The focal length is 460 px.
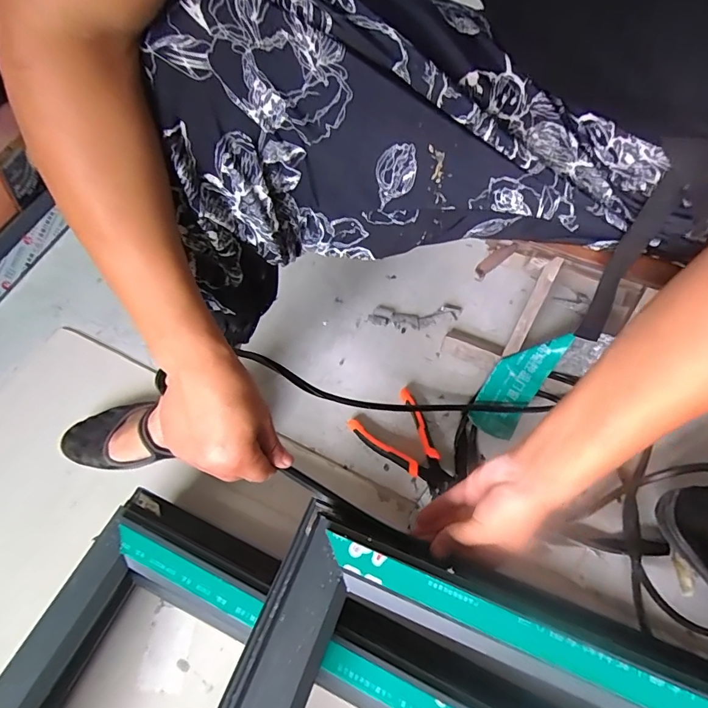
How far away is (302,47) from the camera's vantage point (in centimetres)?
28.8

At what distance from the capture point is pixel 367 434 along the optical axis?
24.91 inches

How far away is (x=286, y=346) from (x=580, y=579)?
1.654 ft

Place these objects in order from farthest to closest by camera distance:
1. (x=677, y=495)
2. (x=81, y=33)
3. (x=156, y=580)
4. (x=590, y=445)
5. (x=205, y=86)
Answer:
(x=677, y=495) → (x=156, y=580) → (x=590, y=445) → (x=205, y=86) → (x=81, y=33)

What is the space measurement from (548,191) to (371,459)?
15.80 inches

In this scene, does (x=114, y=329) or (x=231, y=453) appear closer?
(x=231, y=453)

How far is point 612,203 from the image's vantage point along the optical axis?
14.85 inches

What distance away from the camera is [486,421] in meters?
0.634

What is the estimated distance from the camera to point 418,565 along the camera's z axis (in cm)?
37.0

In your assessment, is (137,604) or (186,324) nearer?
(186,324)

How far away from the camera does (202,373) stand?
0.339 meters

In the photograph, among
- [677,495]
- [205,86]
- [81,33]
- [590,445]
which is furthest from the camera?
[677,495]

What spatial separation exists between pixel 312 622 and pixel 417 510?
26.3 centimetres

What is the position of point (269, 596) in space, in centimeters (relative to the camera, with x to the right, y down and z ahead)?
(-7.6, 21.9, 41.2)

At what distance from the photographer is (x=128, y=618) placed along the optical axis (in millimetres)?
521

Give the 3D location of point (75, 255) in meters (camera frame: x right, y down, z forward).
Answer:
(-0.498, -0.176, 0.817)

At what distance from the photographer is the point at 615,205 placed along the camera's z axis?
14.80 inches

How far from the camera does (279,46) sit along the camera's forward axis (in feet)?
0.936

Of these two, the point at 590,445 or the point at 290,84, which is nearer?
the point at 290,84

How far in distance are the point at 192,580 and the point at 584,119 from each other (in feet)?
1.689

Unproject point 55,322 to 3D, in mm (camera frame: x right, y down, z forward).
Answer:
(-498, -52, 763)

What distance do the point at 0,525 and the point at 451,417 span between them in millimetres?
602

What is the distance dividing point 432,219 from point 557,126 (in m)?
0.116
